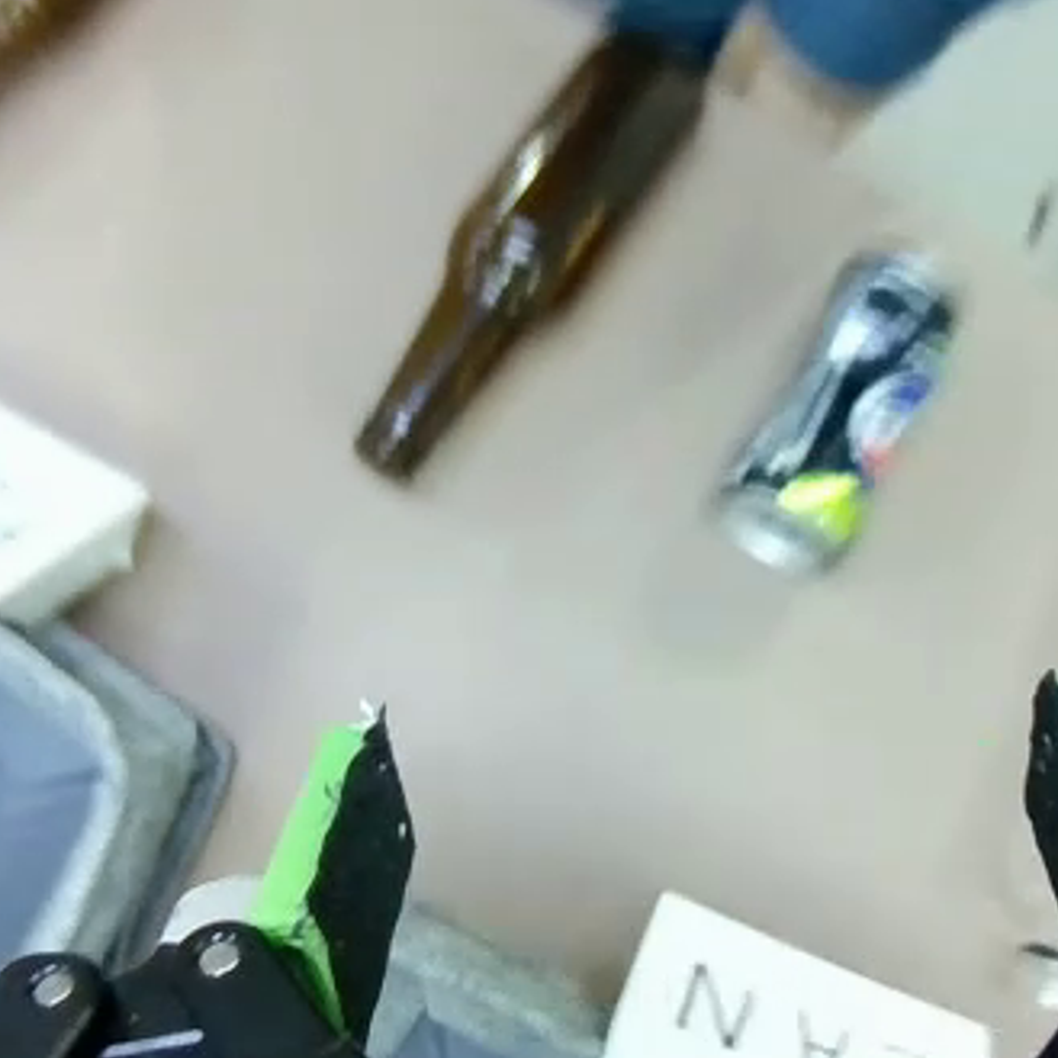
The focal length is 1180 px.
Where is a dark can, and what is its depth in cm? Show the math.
Location: (837, 416)
Edge pixels: (761, 559), (921, 258)
Size in pixels = √((921 - 761)² + (559 - 258)²) = 341 px
True size ≈ 12.8 cm
Distance from the camera = focal length × true size / size in pixels = 1180 × 12.8 / 341 = 44.3 cm
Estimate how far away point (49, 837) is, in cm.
36.8
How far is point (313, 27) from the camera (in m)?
0.48
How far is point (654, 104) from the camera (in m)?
0.44
